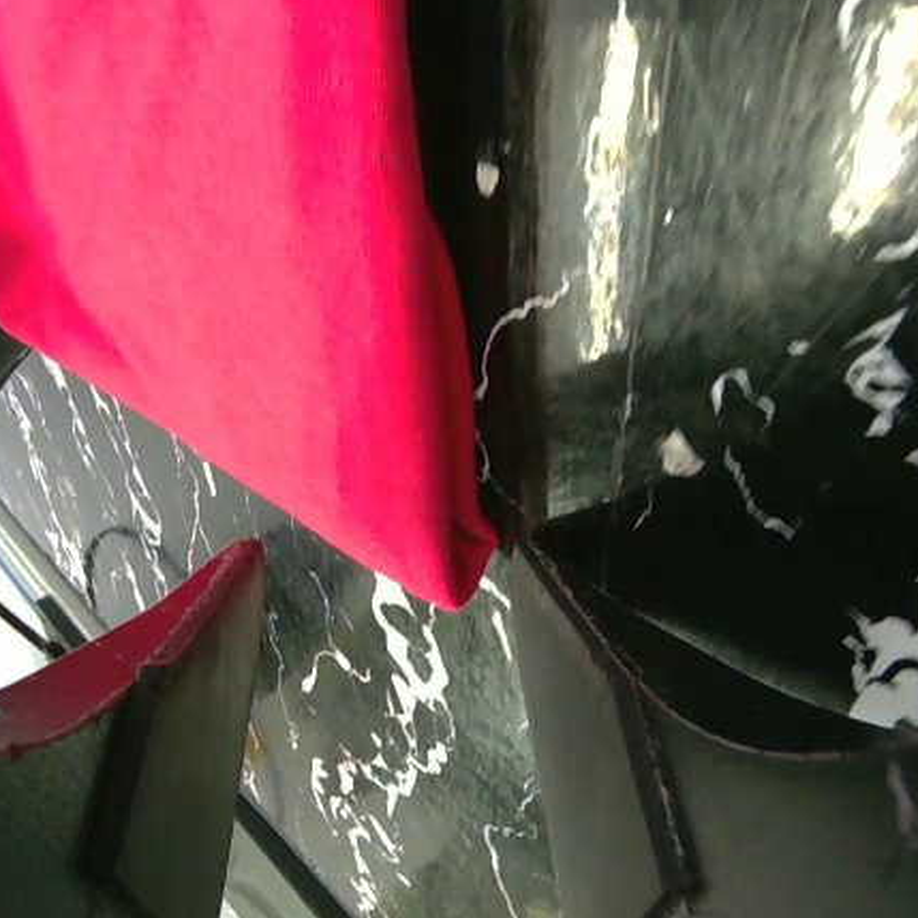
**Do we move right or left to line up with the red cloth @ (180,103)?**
From what I can see, left.

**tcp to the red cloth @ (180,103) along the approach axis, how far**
6.8 cm from the fingertips.

